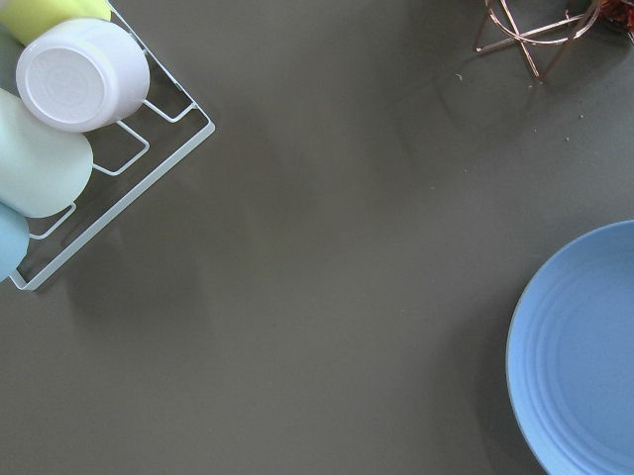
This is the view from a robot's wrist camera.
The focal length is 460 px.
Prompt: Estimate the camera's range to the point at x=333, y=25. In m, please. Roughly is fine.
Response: That's 0.43m.

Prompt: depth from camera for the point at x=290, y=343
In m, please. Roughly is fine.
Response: That's 0.39m.

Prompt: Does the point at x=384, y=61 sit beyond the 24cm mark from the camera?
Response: yes

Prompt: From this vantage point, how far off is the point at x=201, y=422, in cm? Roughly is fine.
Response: 38cm.

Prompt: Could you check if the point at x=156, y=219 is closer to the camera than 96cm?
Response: yes

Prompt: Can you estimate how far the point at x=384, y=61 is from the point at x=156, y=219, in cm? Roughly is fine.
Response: Approximately 25cm.

